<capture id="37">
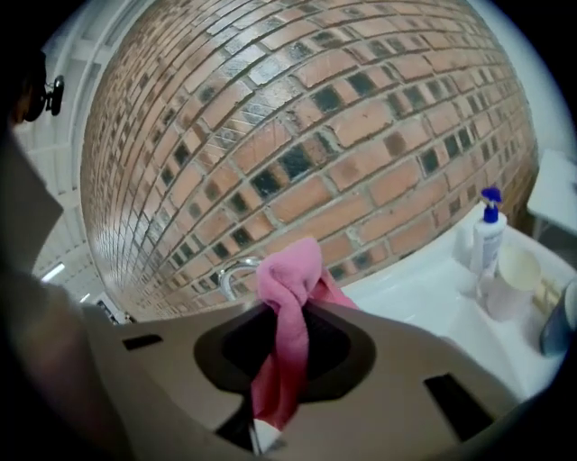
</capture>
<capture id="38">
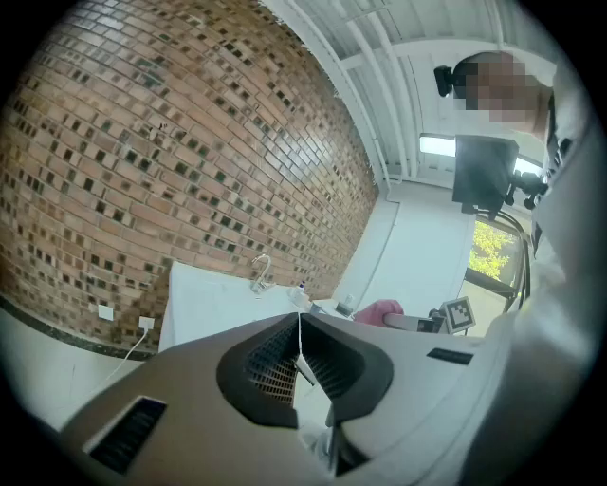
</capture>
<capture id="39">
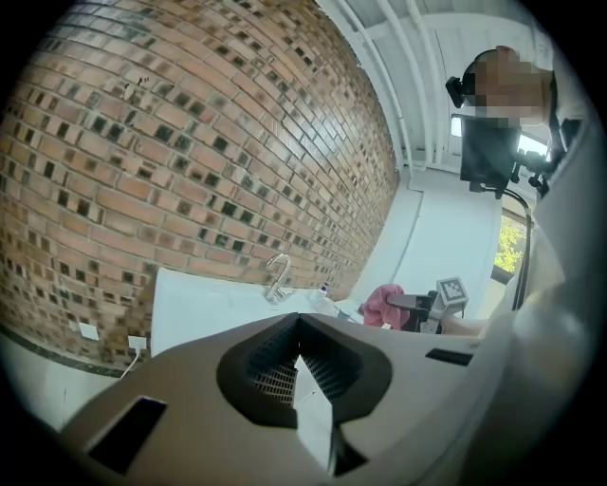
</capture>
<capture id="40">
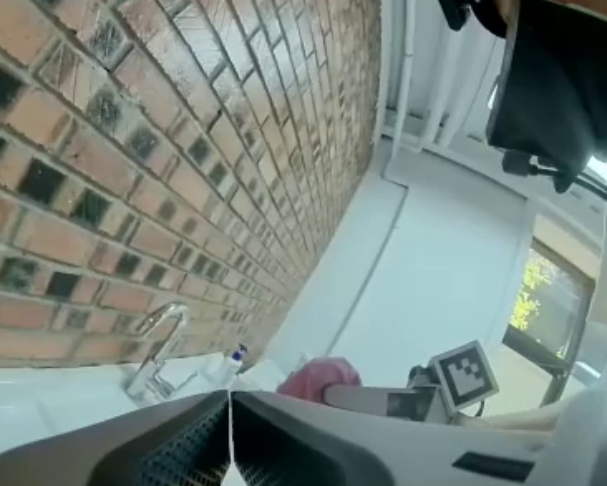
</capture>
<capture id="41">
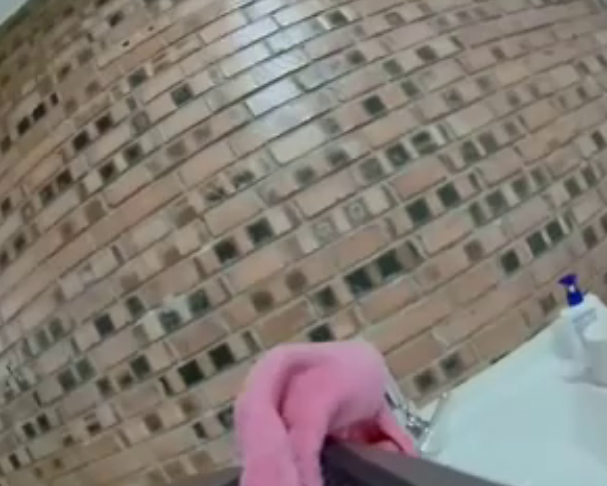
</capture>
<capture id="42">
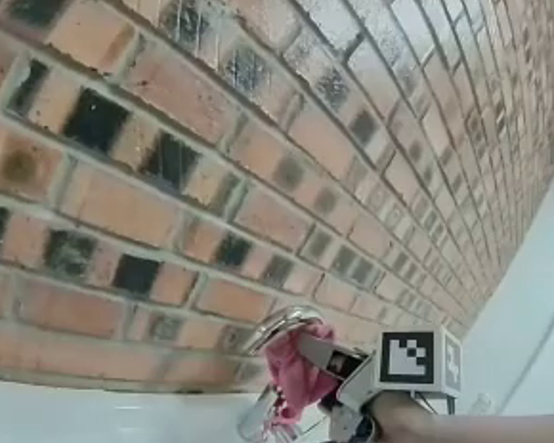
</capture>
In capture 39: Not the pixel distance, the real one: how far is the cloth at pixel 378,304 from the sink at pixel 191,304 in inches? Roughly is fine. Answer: 22 inches
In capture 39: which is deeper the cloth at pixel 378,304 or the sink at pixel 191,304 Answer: the sink
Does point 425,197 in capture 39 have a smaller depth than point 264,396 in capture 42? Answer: nope
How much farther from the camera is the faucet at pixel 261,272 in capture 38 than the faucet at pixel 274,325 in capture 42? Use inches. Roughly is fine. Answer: 25 inches
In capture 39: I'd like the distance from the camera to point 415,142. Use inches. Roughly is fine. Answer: 56 inches
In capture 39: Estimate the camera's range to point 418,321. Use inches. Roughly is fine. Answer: 10 inches
